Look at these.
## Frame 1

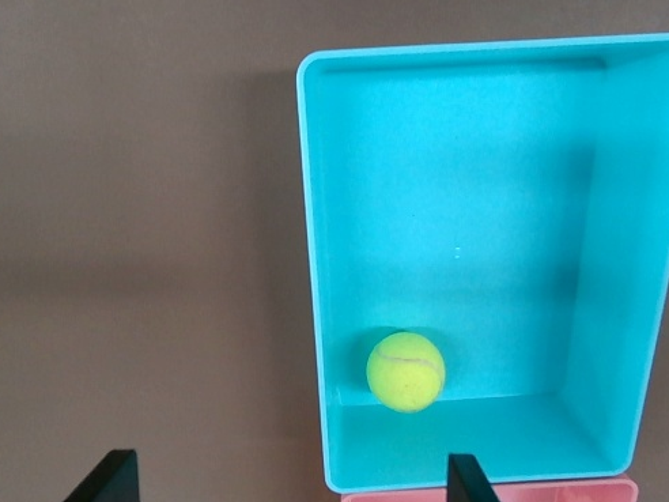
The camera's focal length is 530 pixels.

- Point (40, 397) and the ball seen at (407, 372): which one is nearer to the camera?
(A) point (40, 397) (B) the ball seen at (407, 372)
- B
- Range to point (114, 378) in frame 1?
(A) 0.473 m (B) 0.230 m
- A
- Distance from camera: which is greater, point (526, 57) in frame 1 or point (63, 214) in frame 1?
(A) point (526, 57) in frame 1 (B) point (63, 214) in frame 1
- B
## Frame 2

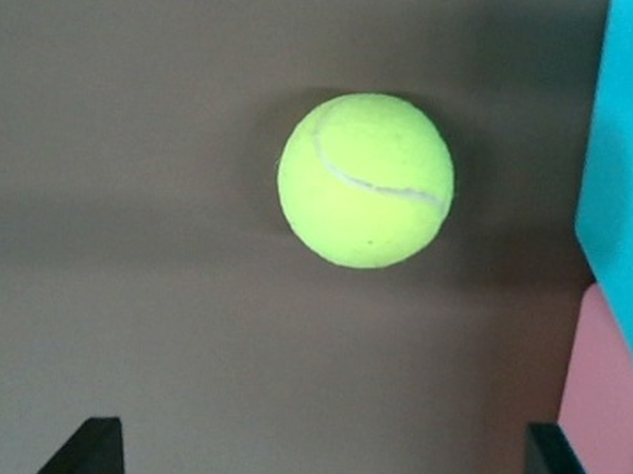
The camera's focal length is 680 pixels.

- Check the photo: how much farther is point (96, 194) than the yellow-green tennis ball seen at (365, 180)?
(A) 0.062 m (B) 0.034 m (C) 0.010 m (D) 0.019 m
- A
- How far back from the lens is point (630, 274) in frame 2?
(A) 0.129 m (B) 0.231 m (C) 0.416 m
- B
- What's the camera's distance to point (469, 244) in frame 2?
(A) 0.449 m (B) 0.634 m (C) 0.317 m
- C
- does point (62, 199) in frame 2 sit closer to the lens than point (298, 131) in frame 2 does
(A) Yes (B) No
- B
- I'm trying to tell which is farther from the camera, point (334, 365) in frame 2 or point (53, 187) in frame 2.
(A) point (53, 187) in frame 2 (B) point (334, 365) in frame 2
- B
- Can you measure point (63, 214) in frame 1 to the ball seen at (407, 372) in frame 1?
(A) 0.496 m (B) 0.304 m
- B
